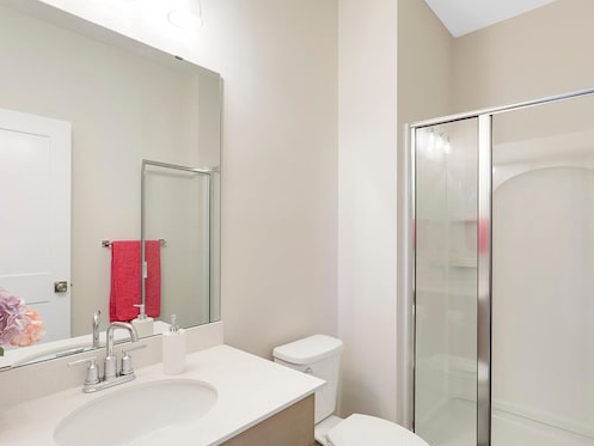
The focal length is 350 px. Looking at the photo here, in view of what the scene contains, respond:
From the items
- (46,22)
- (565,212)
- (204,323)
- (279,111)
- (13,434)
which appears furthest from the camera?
(565,212)

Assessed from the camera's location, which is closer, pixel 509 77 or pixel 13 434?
pixel 13 434

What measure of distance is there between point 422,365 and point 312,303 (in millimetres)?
698

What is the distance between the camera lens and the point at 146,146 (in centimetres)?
124

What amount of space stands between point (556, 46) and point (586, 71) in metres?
0.24

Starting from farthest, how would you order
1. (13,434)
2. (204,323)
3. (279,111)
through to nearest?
(279,111) → (204,323) → (13,434)

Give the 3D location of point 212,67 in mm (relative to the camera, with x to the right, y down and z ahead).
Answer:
(-346, -630, 1456)

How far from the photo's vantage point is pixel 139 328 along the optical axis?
1213mm

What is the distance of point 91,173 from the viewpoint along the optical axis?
1118 millimetres

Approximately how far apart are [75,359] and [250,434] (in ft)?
1.93

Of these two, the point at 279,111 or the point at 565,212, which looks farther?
the point at 565,212

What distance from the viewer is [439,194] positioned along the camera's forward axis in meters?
1.94

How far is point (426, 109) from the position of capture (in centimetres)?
215

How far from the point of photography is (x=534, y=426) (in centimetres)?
209

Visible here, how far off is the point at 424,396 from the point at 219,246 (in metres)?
1.41

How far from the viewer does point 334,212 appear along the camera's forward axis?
6.81 ft

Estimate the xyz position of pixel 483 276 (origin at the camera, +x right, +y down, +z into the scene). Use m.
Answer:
(0.93, 0.27, 1.76)

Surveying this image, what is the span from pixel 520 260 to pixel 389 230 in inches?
40.9

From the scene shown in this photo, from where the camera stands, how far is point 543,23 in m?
2.25

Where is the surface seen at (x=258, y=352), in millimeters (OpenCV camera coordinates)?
(-177, 600, 1611)

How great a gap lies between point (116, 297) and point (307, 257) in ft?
3.21

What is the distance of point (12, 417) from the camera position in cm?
86

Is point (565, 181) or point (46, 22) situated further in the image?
point (565, 181)
